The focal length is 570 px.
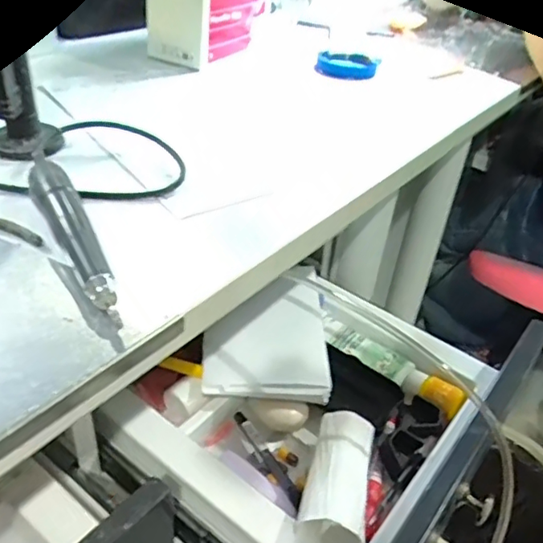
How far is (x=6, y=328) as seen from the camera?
310 millimetres

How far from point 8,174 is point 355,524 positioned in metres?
0.363

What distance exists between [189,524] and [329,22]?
29.74 inches

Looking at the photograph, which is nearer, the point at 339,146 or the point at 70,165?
the point at 70,165

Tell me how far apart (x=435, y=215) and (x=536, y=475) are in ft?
1.623

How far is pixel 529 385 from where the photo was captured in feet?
4.472

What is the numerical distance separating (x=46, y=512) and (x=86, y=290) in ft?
0.532

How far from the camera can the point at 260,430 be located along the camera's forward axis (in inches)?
18.63

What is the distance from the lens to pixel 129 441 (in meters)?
0.428

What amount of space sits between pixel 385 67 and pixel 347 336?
0.416 m

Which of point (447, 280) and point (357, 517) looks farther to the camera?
point (447, 280)

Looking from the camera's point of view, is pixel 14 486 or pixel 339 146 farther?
pixel 339 146

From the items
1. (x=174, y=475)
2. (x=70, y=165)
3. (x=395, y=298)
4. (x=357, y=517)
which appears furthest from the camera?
(x=395, y=298)

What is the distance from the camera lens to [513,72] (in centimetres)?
98.8

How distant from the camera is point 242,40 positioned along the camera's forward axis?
2.583 feet

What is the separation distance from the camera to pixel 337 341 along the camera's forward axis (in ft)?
1.779

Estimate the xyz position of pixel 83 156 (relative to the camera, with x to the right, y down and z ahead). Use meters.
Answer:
(-0.161, -0.098, 0.490)

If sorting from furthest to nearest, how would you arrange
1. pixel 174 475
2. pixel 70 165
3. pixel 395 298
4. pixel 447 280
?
1. pixel 447 280
2. pixel 395 298
3. pixel 70 165
4. pixel 174 475

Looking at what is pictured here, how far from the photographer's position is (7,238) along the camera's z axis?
0.376 metres

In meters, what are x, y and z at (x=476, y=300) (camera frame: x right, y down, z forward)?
(0.410, 0.057, 1.148)

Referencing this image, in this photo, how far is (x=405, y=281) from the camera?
850 millimetres

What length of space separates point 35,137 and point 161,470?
28.9 centimetres

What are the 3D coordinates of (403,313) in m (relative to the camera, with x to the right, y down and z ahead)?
(0.203, 0.065, 0.882)
